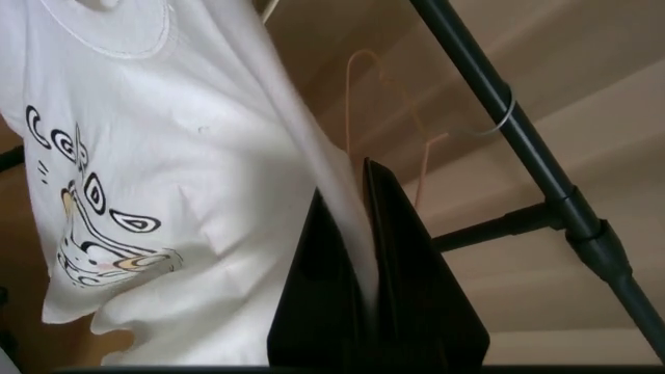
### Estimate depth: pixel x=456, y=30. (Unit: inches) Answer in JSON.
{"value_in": 9.9}

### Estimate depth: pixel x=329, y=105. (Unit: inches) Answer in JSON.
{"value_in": 25.2}

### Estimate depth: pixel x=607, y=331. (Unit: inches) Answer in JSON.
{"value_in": 21.4}

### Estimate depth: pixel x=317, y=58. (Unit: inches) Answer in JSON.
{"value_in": 23.4}

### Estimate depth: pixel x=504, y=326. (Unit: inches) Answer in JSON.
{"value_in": 26.3}

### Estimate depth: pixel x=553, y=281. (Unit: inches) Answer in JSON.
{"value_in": 21.7}

